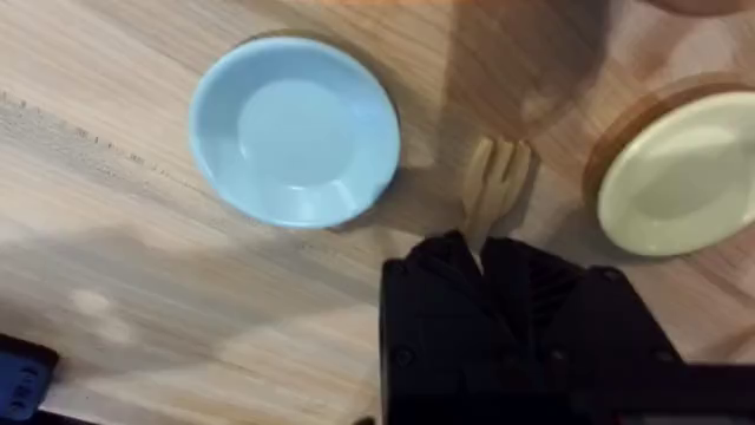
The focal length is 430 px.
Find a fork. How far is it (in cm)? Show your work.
Pixel: (493, 182)
Opposite edges: (463, 185), (515, 202)
Size in the image = √((515 − 463)² + (202 − 185)²) = 55 px
True size ≈ 2.5 cm
Distance from the camera = focal length × true size ÷ size in the image = 430 × 2.5 ÷ 55 = 19.5 cm
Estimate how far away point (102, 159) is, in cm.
17.7
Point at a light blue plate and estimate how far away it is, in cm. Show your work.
Pixel: (295, 131)
Opposite edges: (189, 132), (399, 132)
Size in the image = 399 − 189 = 210 px
True size ≈ 7.8 cm
Distance from the camera = focal length × true size ÷ size in the image = 430 × 7.8 ÷ 210 = 16.0 cm
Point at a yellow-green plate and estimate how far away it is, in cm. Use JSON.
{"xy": [677, 177], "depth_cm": 18.8}
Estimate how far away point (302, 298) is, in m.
0.230
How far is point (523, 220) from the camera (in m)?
0.204
